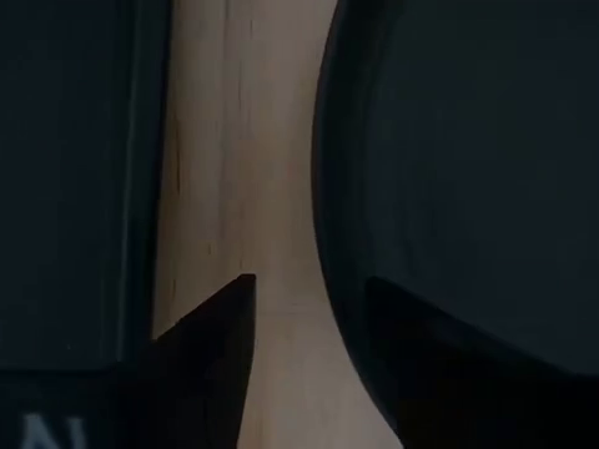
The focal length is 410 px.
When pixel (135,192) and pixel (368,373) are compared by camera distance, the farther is pixel (135,192).
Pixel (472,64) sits 12 cm from the camera.
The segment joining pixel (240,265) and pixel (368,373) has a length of 5 cm.
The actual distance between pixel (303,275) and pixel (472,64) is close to 8 cm.
